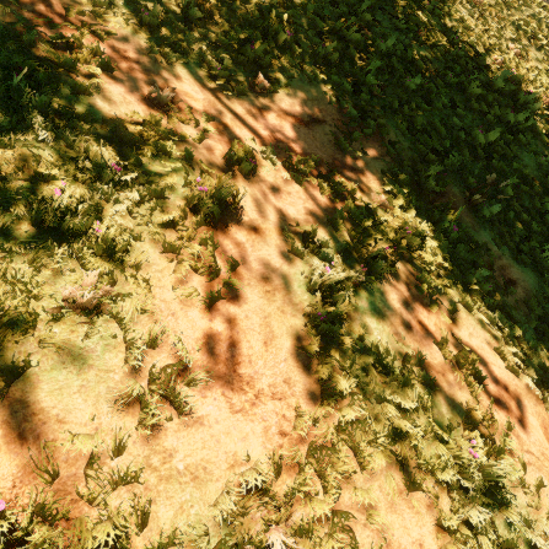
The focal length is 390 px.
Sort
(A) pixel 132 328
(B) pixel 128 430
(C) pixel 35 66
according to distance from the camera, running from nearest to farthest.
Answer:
(B) pixel 128 430
(A) pixel 132 328
(C) pixel 35 66

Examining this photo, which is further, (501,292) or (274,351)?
(501,292)

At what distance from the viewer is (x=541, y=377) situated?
6.57m

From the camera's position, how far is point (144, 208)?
167 inches

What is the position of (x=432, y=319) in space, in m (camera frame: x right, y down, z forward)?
(2.21, 0.60, 5.97)

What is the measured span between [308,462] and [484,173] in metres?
8.34

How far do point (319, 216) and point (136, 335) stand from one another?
3.32m

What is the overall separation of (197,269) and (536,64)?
14.9 meters

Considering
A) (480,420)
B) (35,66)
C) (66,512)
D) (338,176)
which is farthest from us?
(338,176)

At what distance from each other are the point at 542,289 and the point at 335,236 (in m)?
5.14

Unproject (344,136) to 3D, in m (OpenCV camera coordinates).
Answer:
(1.31, -2.64, 7.39)

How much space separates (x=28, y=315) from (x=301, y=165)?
14.7 feet

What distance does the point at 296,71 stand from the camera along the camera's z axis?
7714 mm

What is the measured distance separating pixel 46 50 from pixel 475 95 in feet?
32.2

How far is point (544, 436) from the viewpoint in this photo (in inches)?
235

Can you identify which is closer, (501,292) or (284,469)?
(284,469)

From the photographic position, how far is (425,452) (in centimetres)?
462

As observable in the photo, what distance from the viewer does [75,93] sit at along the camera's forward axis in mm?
4597

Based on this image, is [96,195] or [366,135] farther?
[366,135]

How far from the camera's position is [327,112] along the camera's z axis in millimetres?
7666

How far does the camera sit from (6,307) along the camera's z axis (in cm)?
311

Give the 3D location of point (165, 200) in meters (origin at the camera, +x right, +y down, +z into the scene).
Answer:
(-1.31, -0.89, 4.50)

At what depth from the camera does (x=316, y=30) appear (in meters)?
8.31
